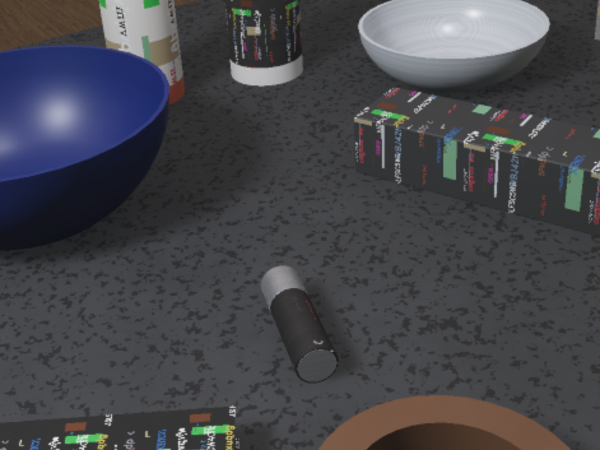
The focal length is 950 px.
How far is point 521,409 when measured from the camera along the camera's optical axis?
43.5 centimetres

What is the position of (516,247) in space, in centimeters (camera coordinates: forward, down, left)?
(54.1, 1.2, -12.0)

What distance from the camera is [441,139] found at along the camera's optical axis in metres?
0.573

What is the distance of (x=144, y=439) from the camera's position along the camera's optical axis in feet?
1.315

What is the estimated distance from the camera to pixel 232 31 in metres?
0.736

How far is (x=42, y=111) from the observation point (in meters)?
0.651

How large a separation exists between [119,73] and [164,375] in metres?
0.248

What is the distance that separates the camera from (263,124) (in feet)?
2.265

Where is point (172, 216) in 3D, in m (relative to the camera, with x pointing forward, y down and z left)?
(0.589, -0.006, 0.079)

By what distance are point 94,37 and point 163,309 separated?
0.431 metres

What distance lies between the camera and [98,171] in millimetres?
508

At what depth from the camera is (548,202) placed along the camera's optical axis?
0.553 metres
